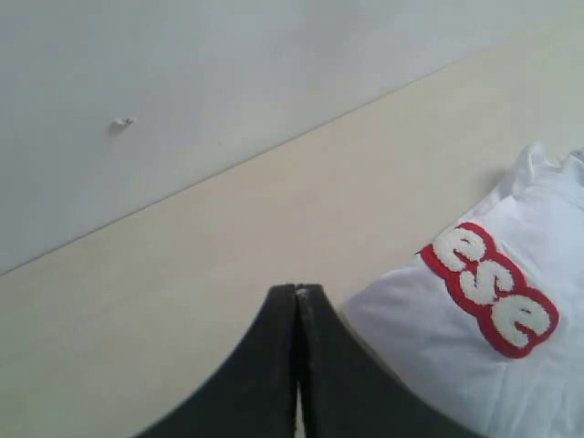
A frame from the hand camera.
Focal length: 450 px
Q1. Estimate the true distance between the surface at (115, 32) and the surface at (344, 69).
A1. It's about 27.7 cm.

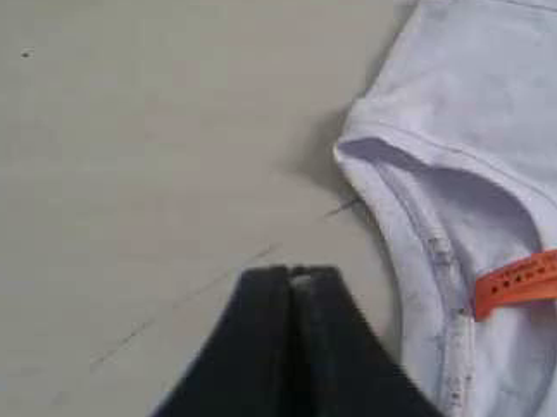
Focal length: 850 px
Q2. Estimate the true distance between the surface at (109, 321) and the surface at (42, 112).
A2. It's about 16.0 cm.

